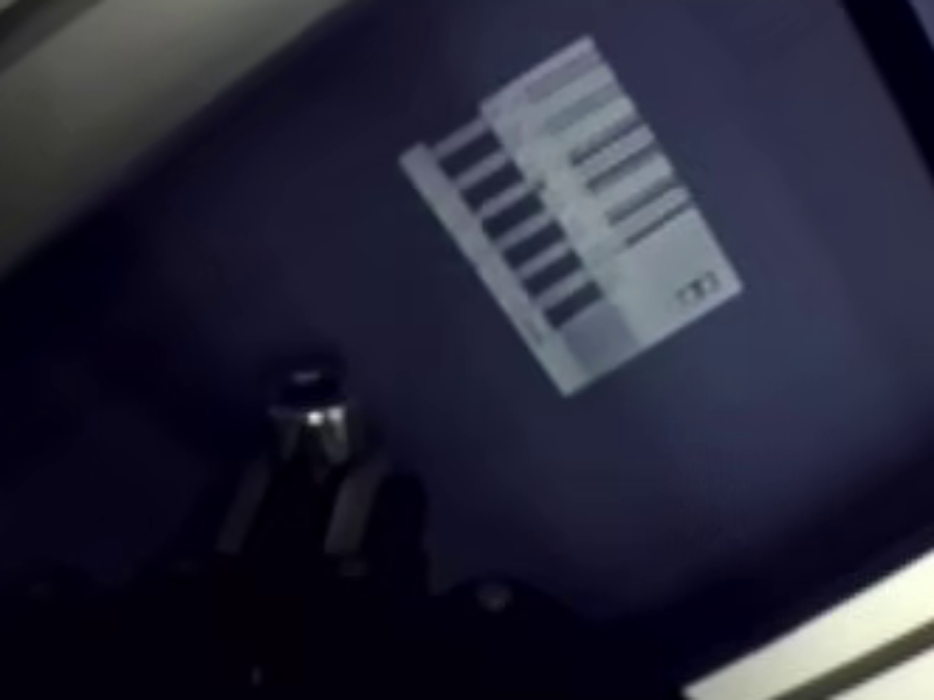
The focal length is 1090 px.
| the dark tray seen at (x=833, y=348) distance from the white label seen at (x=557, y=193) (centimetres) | 5.6 |
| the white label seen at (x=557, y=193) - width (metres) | 0.036 |
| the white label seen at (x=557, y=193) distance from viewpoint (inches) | 6.7 |
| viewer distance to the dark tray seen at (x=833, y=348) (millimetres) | 184 |
